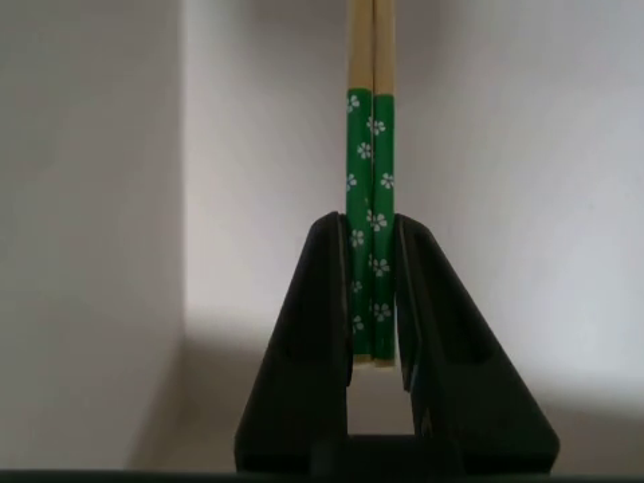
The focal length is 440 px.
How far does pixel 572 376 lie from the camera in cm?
25.1

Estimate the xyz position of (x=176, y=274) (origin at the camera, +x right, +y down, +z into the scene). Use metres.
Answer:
(-0.084, 0.019, 0.257)

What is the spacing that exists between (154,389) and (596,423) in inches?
10.34

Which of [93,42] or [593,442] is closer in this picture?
[93,42]

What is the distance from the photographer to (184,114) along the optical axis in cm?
23.0

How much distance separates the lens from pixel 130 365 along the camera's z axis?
22.8 centimetres

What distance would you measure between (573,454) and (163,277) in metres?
0.267

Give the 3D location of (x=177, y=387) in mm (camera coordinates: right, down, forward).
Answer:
(-91, 92, 279)

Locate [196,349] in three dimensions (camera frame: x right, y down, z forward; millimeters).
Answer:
(-80, 69, 282)

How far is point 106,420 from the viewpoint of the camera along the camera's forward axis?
0.214 metres

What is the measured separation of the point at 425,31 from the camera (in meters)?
0.213

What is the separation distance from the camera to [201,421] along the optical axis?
0.928ft

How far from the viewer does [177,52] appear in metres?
0.217

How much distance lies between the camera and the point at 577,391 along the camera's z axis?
0.252 meters

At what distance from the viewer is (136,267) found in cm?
21.9

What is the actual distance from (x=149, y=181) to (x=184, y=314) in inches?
3.71

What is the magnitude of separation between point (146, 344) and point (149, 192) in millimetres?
83

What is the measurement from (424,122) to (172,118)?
13.0 cm

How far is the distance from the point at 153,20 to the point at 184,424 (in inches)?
9.10

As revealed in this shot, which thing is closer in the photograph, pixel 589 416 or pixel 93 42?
pixel 93 42
